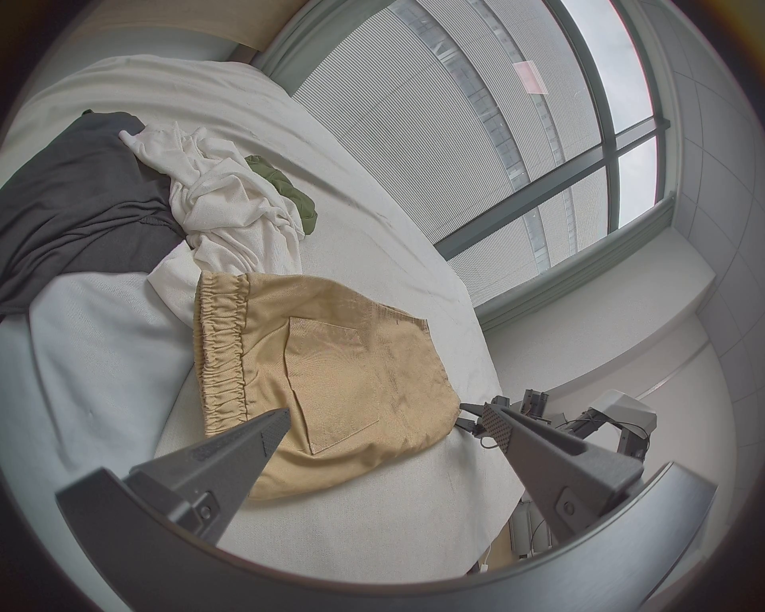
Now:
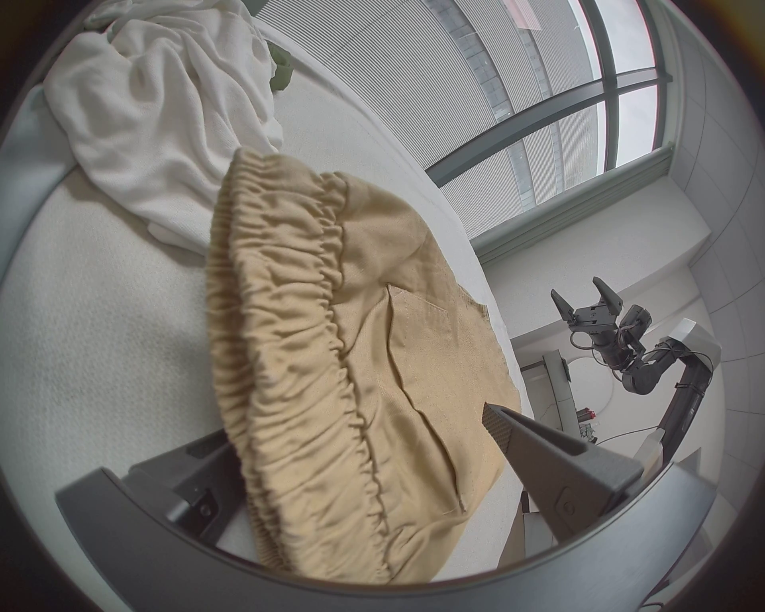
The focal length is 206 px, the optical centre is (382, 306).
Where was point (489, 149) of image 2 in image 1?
[504, 217]
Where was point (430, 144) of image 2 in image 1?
[450, 212]
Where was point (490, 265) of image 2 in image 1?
[507, 323]
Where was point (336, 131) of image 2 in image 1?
[359, 252]
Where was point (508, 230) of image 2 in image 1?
[524, 291]
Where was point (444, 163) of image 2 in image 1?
[464, 230]
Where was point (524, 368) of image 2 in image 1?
hidden
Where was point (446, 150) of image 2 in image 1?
[465, 217]
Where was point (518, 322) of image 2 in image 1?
[532, 380]
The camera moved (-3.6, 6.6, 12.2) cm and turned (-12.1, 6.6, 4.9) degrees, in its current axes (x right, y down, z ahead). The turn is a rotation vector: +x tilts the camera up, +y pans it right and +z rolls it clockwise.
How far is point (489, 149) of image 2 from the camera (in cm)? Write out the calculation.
In image 1: (504, 217)
Lens distortion: too large to triangulate
Depth: about 99.1 cm
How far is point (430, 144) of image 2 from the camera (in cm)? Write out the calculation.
In image 1: (450, 212)
Lens distortion: too large to triangulate
Depth: about 105.6 cm
